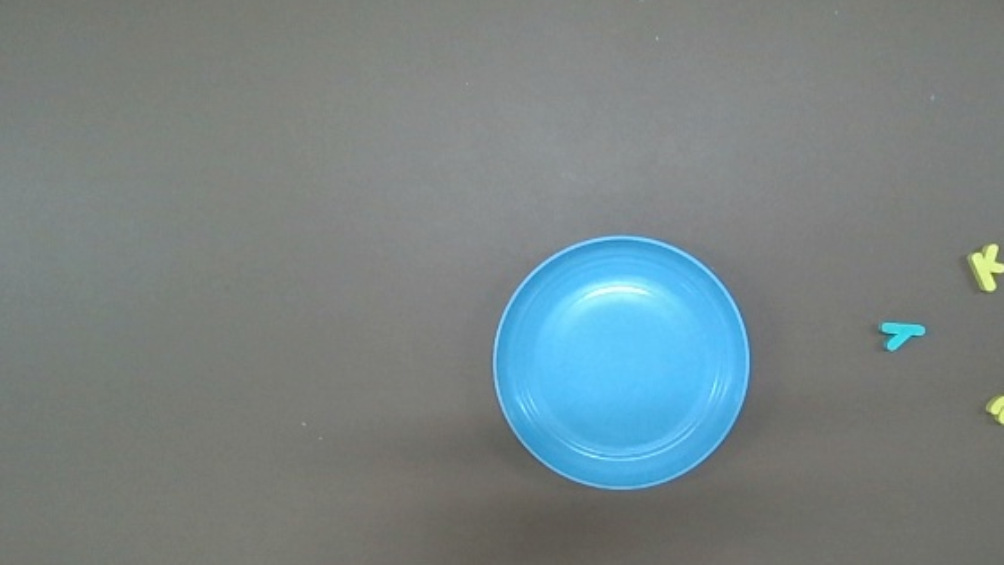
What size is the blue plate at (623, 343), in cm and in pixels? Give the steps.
Physical span: about 19.7 cm
Edges: (493, 363), (748, 363)
Apparent span = 748 - 493 = 255 px
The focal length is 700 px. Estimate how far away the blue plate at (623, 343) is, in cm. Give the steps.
Depth = focal length * physical span / apparent span = 700 * 19.7 / 255 = 54.1 cm
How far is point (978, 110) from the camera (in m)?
0.533
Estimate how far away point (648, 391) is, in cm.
55.6
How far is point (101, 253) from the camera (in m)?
0.560
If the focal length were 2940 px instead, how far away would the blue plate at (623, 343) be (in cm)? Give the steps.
Depth = focal length * physical span / apparent span = 2940 * 19.7 / 255 = 227.1 cm
